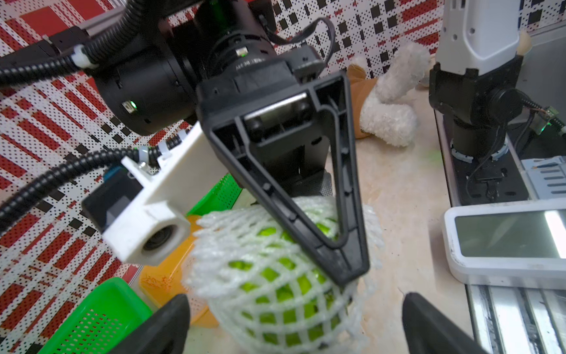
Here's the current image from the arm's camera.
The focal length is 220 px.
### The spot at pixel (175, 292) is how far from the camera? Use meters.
0.473

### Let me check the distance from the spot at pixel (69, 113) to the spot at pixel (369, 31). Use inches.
29.9

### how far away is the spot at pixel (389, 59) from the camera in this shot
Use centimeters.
56.3

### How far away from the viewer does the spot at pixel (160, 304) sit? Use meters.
0.381

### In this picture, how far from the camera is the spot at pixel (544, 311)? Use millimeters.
196

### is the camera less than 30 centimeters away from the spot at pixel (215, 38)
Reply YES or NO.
YES.

